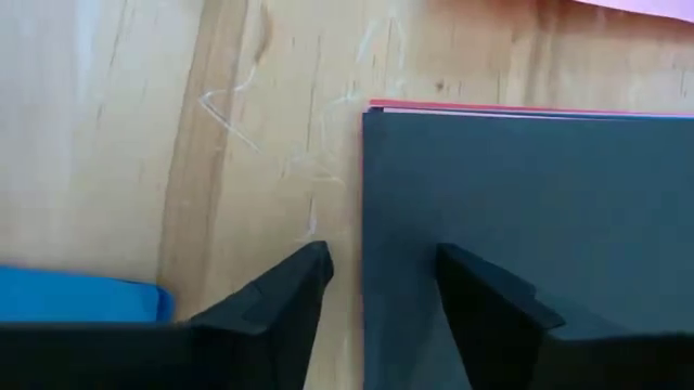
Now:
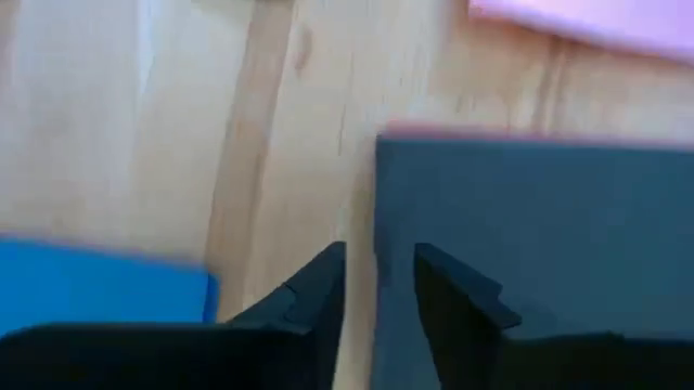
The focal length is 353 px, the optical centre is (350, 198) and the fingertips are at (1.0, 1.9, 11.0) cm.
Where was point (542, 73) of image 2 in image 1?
[531, 45]
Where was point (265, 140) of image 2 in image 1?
[222, 133]
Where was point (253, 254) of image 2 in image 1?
[213, 266]
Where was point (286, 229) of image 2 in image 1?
[251, 236]
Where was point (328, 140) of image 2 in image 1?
[296, 129]
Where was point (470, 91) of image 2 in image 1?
[452, 69]
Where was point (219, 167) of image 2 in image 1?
[170, 167]
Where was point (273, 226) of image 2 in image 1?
[236, 234]
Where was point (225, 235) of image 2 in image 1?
[179, 248]
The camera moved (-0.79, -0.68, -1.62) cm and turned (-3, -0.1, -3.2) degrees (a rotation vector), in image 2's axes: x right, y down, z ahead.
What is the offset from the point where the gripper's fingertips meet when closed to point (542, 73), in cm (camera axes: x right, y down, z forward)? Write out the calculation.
Match in image 1: (531, 45)
Lens distortion: small
With the camera's turn undone = (531, 45) rotated by (3, 0.1, 3.2) degrees = (545, 33)
Parallax in y = 33 - 73 = -40 px
Pixels from centre = 33 - 198 = -165 px
Depth = (focal length · move down - pixels from centre · move ahead) / parallax = (353 · (-0.68) - (-165) · (-1.62)) / (-40) = (-240.04 - 267.3) / (-40) = -507.34 / (-40) = 12.7 cm
Right of the camera = (x - centre x) · depth / focal length = (542 - 350) · 12.7 / 353 = 6.9 cm
Down from the camera = (y - centre y) · depth / focal length = (73 - 198) · 12.7 / 353 = -4.5 cm
Offset = (right, down, depth) - fingertips = (6.9, -4.5, 12.7) - (1.0, 1.9, 11.0) = (5.9, -6.4, 1.7) cm
Between the fingers? no
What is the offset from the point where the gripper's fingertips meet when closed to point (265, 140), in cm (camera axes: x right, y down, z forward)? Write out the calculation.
Match in image 1: (222, 133)
Lens distortion: small
With the camera's turn undone = (222, 133) rotated by (3, 0.1, 3.2) degrees = (226, 107)
Parallax in x = 226 - 265 = -39 px
Pixels from centre = 226 - 350 = -124 px
Depth = (focal length · move right - pixels from centre · move ahead) / parallax = (353 · (-0.79) - (-124) · (-1.62)) / (-39) = (-278.87 - 200.88) / (-39) = -479.75 / (-39) = 12.3 cm
Right of the camera = (x - centre x) · depth / focal length = (265 - 350) · 12.3 / 353 = -3.0 cm
Down from the camera = (y - centre y) · depth / focal length = (140 - 198) · 12.3 / 353 = -2.0 cm
Offset = (right, down, depth) - fingertips = (-3.0, -2.0, 12.3) - (1.0, 1.9, 11.0) = (-4.0, -3.9, 1.3) cm
Between the fingers? no
